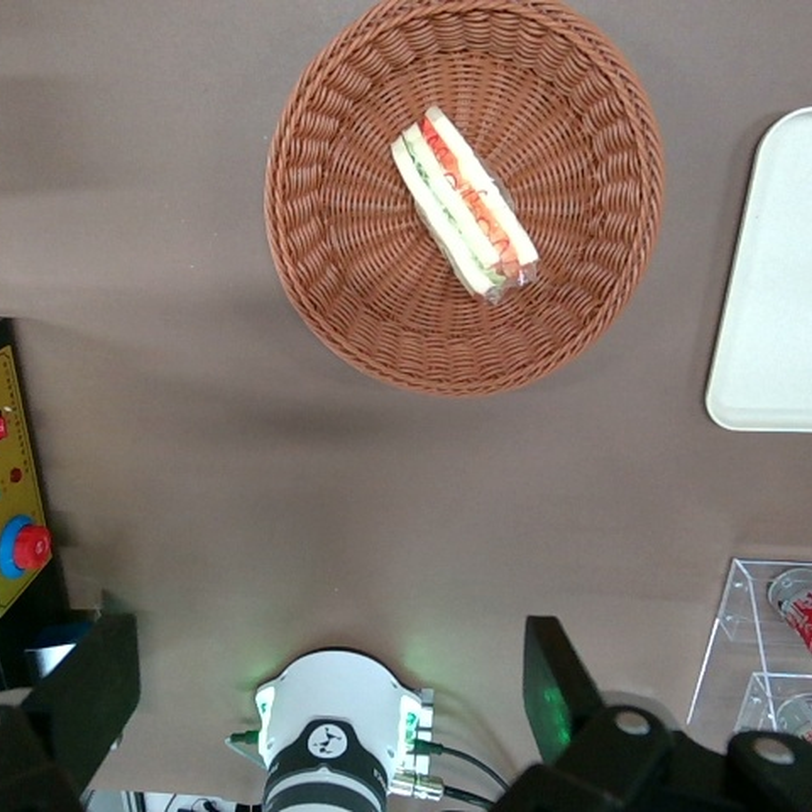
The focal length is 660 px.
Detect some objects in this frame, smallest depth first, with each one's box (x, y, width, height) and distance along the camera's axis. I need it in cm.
1. wrapped sandwich: [391, 107, 147, 196], 44.8 cm
2. brown wicker basket: [266, 0, 397, 396], 49.3 cm

